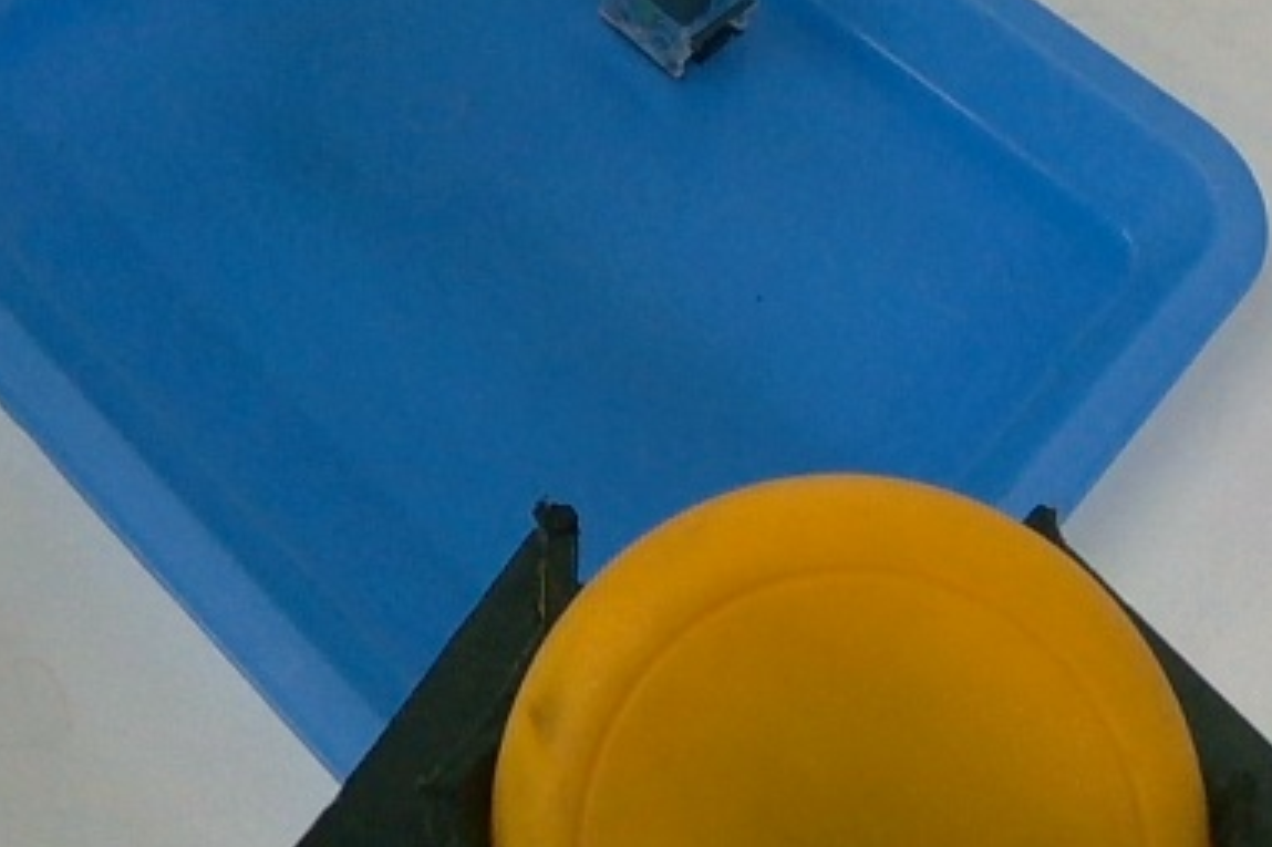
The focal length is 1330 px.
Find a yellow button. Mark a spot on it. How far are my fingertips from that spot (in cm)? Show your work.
Where the fingertips would meet: at (794, 564), depth ≈ 10.1 cm
Yellow button: at (845, 768), depth ≈ 6.9 cm
Ahead = object depth - fingertip depth = 6.9 - 10.1 = -3.2 cm
Right of the fingertips ≈ 0.0 cm
Down from the fingertips ≈ 0.3 cm
Total distance = √(ahead² + right² + down²) = √((-3.2)² + 0.0² + 0.3²) = 3.2 cm
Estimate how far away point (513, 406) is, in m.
0.322
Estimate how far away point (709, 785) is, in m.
0.068
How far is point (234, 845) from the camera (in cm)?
27.1
